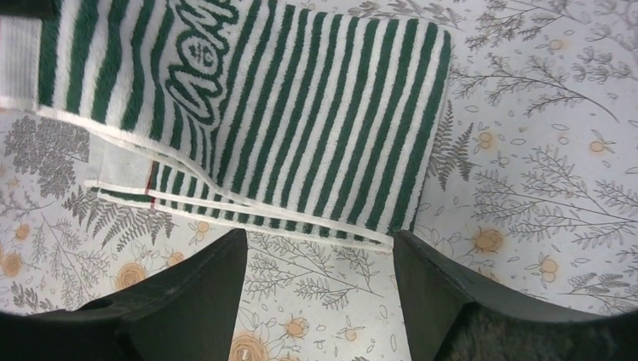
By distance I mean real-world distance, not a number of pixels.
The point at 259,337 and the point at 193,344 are 255 mm apart.
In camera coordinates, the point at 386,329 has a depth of 292 mm.
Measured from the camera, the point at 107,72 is 220 mm away.
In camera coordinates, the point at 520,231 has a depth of 278 mm.
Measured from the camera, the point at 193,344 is 88 mm away.
